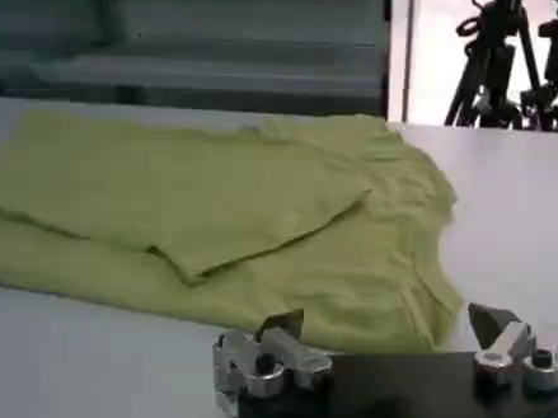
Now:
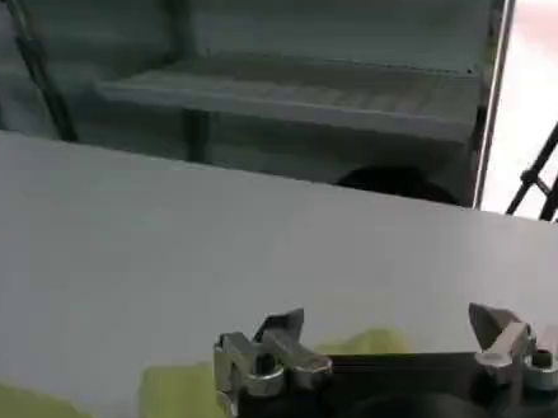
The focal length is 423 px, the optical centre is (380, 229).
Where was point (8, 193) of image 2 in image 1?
[0, 132]
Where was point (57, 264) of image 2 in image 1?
[65, 164]
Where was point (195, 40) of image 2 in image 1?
[125, 26]
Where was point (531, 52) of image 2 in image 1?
[433, 26]
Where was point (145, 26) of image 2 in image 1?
[74, 12]
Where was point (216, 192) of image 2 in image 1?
[175, 122]
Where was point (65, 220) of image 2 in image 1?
[58, 143]
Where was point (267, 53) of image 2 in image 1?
[198, 37]
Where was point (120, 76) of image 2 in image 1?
[54, 61]
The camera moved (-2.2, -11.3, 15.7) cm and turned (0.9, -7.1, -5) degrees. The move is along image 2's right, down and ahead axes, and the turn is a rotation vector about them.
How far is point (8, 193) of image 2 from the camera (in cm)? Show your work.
In image 1: (0, 132)
Lens distortion: small
Corrected for the turn = (0, 132) rotated by (-0.9, 7.1, 5) degrees = (95, 120)
Parallax in x = 95 - 8 = 87 px
Pixels from centre = 95 - 380 = -285 px
Depth = (focal length · move right - pixels from centre · move ahead) / parallax = (423 · (-2.2) - (-285) · 15.7) / 87 = (-930.6 - (-4474.5)) / 87 = 3543.9 / 87 = 40.7 cm
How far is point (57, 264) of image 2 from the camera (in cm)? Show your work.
In image 1: (65, 164)
Lens distortion: small
Corrected for the turn = (65, 164) rotated by (-0.9, 7.1, 5) degrees = (146, 153)
Parallax in y = 153 - 264 = -111 px
Pixels from centre = 153 - 229 = -76 px
Depth = (focal length · move down - pixels from centre · move ahead) / parallax = (423 · (-11.3) - (-76) · 15.7) / (-111) = (-4779.9 - (-1193.2)) / (-111) = -3586.7 / (-111) = 32.3 cm
